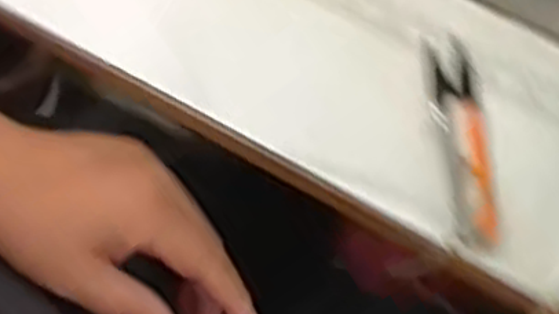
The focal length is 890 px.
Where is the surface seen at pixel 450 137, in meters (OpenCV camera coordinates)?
(0.083, -0.010, 0.430)

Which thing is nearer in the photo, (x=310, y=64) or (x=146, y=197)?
(x=146, y=197)

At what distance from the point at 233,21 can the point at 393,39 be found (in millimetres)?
87

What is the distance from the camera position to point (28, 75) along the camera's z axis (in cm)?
67.3

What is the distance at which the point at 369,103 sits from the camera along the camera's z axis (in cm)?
44.5

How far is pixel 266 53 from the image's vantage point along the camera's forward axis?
46.9 centimetres

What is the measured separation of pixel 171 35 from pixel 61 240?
13.2 centimetres

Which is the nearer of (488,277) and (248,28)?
(488,277)

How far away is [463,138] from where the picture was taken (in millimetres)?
429

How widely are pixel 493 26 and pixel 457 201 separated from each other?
0.305 feet

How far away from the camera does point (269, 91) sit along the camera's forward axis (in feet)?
1.530

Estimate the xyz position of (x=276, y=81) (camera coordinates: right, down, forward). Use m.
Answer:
(-0.002, -0.039, 0.465)

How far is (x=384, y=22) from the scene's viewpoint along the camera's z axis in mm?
454

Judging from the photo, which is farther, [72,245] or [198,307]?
[198,307]

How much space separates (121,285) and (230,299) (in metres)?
0.051

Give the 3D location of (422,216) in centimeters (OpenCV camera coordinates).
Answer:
(6.7, 2.8, 42.1)

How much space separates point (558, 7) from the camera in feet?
1.489

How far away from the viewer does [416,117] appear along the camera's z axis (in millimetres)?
435

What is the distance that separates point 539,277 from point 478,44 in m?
0.118

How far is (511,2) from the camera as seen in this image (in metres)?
0.456

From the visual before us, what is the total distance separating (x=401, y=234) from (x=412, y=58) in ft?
0.290
